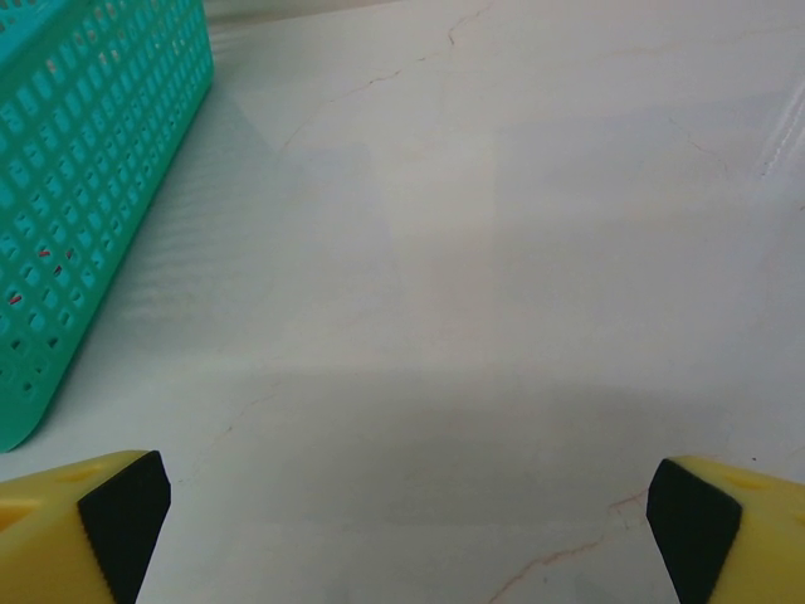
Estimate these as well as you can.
- Estimate how far the green basket near <105, 78> sits to the left or right of the gripper tips.
- It's 12.7 cm left.
- The green basket near <105, 78>: how far in front of the fingers, along the direction the hand points?
- Looks like 15.6 cm.
